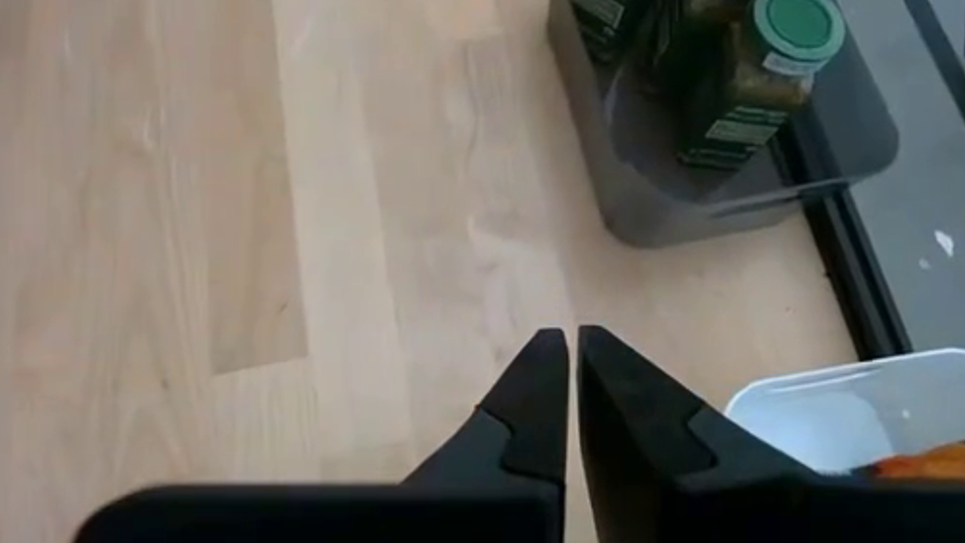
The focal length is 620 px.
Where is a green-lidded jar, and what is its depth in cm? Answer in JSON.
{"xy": [786, 41], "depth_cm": 28.2}
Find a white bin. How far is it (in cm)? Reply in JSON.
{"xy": [842, 416], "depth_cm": 33.5}
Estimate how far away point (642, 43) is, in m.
0.38
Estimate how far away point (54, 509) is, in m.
0.28
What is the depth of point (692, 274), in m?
0.36
